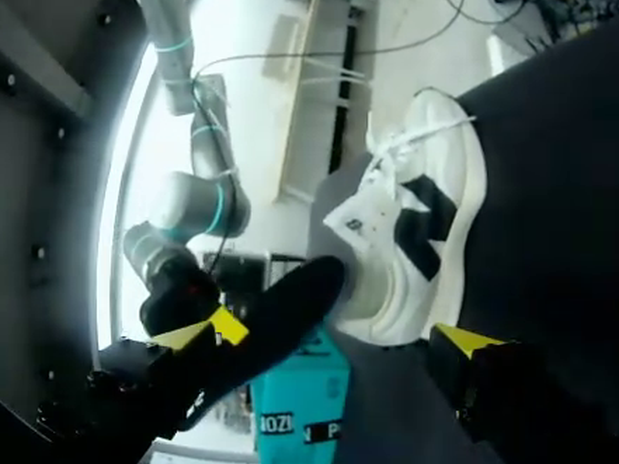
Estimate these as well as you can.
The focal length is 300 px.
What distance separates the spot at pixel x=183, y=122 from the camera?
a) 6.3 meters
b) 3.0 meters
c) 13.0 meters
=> b)
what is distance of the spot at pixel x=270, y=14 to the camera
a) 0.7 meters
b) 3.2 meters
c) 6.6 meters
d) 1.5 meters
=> b)
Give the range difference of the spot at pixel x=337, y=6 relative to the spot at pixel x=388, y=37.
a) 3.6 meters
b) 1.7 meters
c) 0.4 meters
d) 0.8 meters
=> d)
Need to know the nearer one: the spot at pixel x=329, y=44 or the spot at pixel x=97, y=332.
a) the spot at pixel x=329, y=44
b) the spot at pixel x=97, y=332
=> b)
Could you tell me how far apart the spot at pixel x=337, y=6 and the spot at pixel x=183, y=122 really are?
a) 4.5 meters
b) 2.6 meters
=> b)
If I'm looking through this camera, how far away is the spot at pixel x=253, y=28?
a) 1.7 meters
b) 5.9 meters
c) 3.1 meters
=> c)
